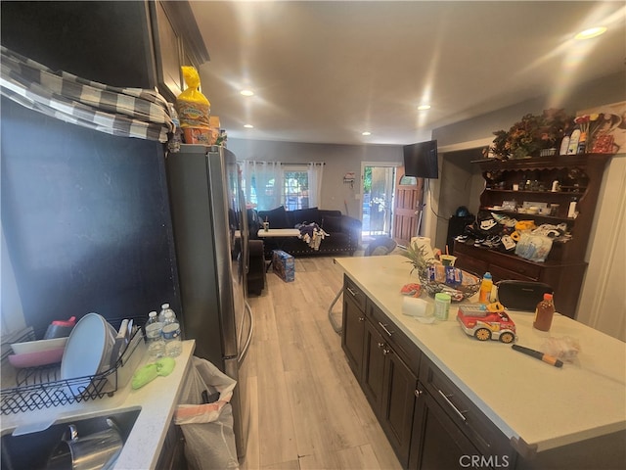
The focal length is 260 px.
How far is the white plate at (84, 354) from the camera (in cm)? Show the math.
Edges: (94, 312), (75, 396)
Real size ≈ 28.9 cm
Apparent size = sqrt((94 - 75)^2 + (396 - 312)^2) = 86 px
Depth = focal length * real size / apparent size = 260 * 28.9 / 86 = 87.4 cm
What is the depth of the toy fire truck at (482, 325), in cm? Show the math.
Edges: (458, 322), (514, 323)
Real size ≈ 24.4 cm
Apparent size = sqrt((514 - 458)^2 + (323 - 322)^2) = 56 px
Depth = focal length * real size / apparent size = 260 * 24.4 / 56 = 113.3 cm
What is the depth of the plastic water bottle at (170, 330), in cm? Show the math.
Edges: (169, 308), (173, 357)
Real size ≈ 20.4 cm
Apparent size = sqrt((173 - 169)^2 + (357 - 308)^2) = 49 px
Depth = focal length * real size / apparent size = 260 * 20.4 / 49 = 108.2 cm
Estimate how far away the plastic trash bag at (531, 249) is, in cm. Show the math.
Edges: (517, 242), (549, 252)
Real size ≈ 32.7 cm
Apparent size = sqrt((549 - 517)^2 + (252 - 242)^2) = 34 px
Depth = focal length * real size / apparent size = 260 * 32.7 / 34 = 250.1 cm
